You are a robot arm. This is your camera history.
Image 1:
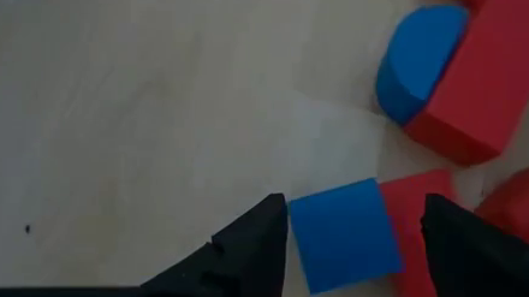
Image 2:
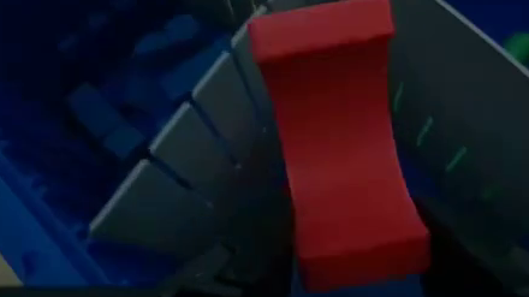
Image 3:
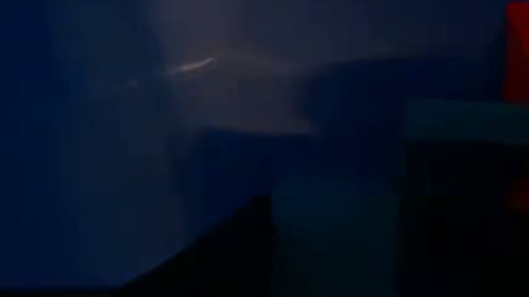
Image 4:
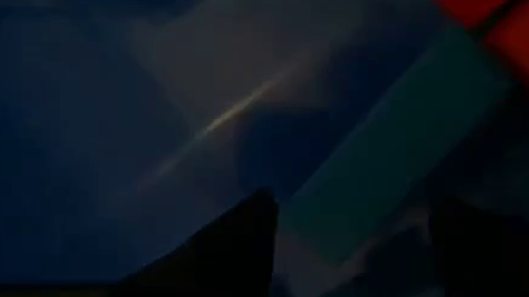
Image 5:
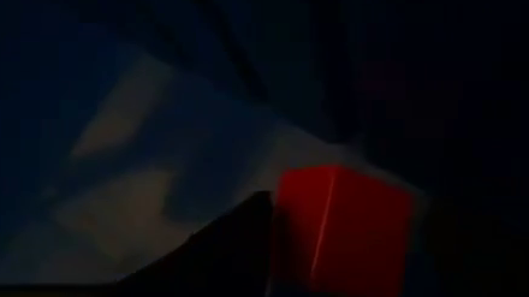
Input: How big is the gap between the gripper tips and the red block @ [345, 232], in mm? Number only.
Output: 16
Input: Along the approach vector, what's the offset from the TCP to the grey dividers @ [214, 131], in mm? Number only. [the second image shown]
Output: 105
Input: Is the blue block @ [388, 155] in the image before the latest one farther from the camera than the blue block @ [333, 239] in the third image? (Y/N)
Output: Y.
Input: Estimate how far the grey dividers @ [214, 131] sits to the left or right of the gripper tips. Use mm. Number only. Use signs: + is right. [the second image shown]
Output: -64
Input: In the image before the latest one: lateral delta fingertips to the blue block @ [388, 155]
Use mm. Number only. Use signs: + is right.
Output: 13
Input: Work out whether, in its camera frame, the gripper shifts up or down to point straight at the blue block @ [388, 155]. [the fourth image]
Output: up
